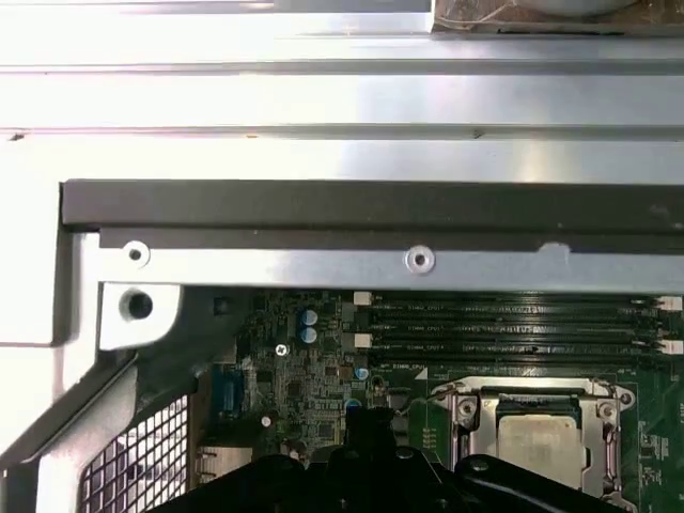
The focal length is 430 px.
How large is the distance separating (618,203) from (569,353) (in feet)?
0.556

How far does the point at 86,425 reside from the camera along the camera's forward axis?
3.53 inches

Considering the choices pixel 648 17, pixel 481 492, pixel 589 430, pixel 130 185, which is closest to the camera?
pixel 130 185

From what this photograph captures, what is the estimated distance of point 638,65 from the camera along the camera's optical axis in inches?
9.70

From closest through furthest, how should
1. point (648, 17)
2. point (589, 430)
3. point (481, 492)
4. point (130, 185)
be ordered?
point (130, 185) < point (481, 492) < point (589, 430) < point (648, 17)

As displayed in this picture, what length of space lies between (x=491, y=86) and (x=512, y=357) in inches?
6.16

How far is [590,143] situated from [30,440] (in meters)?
0.284

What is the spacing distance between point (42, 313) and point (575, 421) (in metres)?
0.226

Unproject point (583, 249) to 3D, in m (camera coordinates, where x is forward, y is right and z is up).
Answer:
(0.072, 0.042, 0.002)

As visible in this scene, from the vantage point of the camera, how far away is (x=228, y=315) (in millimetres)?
149

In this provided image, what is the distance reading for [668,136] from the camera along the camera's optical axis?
24.4cm

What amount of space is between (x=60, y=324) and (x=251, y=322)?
0.484ft

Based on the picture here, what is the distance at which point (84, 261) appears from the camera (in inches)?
3.03

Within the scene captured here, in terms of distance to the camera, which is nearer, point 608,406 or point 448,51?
point 608,406

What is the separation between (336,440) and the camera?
0.714 feet

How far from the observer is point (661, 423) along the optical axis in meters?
0.213

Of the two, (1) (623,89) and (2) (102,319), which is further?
(1) (623,89)

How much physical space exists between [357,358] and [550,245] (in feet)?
0.462

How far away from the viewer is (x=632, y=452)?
21.3cm

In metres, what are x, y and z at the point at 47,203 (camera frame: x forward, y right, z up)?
(0.076, -0.053, 0.010)

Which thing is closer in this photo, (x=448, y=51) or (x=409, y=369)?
(x=409, y=369)

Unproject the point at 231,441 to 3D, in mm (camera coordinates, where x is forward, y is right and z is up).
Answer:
(195, -50, -84)

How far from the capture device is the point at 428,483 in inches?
3.80
